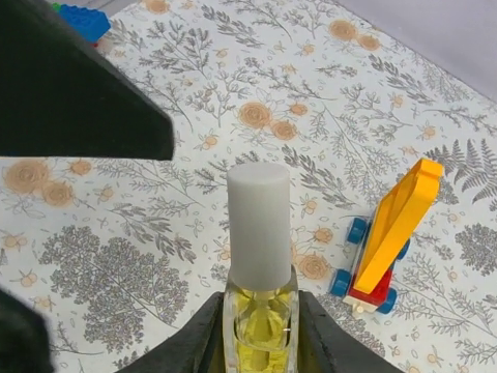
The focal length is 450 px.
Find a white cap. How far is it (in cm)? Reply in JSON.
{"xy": [258, 180], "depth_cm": 10.5}
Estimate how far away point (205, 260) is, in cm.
45.8
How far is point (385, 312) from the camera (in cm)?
43.9
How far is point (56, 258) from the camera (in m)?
0.443
